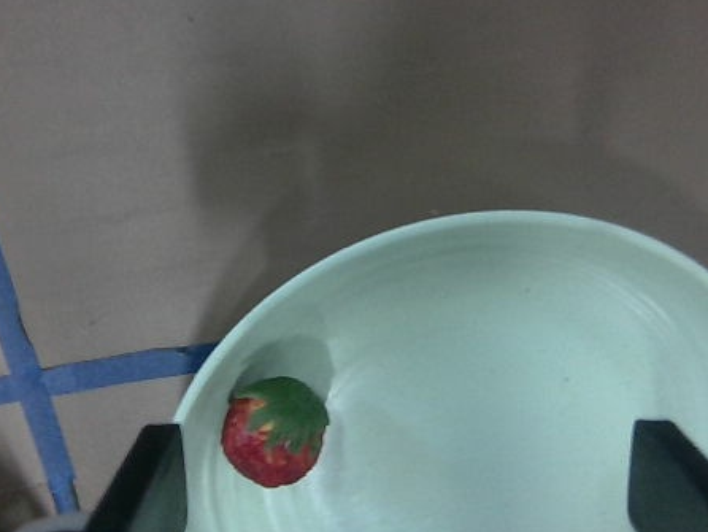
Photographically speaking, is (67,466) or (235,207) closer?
(235,207)

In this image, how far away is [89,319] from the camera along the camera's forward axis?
0.753 ft

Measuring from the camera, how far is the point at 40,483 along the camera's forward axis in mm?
249

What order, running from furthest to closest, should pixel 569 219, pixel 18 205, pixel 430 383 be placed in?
pixel 430 383
pixel 18 205
pixel 569 219

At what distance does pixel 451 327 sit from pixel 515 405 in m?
0.04

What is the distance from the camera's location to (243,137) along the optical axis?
8.32 inches

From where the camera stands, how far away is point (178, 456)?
14.0 centimetres

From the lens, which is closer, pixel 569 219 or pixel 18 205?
pixel 569 219

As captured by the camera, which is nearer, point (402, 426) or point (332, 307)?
point (332, 307)

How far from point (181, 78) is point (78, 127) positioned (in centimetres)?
3.3

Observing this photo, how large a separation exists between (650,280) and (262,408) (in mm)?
117

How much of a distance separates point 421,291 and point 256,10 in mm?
93

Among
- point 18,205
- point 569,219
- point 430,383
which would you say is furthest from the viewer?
point 430,383

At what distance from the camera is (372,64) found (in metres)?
0.21

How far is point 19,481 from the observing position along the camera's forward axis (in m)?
0.25

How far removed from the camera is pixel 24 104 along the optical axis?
20.5 cm

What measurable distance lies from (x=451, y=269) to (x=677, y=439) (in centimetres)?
9.6

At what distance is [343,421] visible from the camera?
0.24m

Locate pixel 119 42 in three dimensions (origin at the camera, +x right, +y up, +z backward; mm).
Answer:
(-64, 61, -201)

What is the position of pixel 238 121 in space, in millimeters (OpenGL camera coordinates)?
(-33, 41, -210)

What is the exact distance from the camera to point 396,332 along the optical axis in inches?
9.02

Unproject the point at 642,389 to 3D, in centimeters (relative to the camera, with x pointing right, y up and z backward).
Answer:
(9.3, -4.0, -24.0)

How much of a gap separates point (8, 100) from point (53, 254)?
0.05 meters
